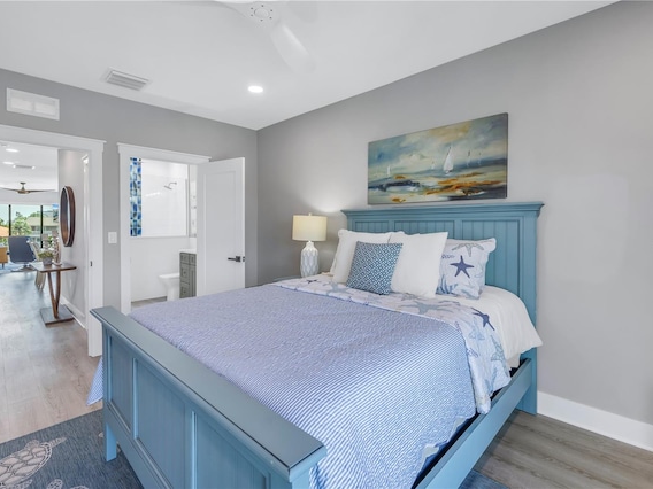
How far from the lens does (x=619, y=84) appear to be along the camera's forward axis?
6.53ft

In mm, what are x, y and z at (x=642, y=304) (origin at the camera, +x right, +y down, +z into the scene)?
(1825, 349, 1941)

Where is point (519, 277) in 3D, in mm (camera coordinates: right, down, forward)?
(1347, 230, 2351)

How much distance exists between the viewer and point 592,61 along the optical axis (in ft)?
6.81

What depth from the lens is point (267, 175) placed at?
4.44 meters

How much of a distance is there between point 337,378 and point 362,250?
1438 mm

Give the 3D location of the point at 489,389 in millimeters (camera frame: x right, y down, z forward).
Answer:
(785, 702, 1622)

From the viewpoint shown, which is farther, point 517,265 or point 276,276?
point 276,276

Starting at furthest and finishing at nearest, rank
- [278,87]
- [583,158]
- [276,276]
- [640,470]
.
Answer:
[276,276] → [278,87] → [583,158] → [640,470]

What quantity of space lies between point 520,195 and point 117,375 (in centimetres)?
273

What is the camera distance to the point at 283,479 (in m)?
0.71

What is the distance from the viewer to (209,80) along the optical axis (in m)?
3.03

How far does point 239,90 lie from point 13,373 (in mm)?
3187

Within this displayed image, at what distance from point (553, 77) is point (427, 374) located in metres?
2.18

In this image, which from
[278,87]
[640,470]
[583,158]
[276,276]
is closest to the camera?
[640,470]

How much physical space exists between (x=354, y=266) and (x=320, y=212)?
1.49m

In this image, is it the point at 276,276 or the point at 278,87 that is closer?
the point at 278,87

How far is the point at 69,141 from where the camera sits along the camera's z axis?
3131mm

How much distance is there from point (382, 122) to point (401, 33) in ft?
3.00

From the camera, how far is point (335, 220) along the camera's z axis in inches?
143

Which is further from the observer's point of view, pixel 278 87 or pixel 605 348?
pixel 278 87

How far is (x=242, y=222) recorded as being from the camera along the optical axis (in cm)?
373

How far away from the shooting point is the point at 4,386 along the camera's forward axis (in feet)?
8.72
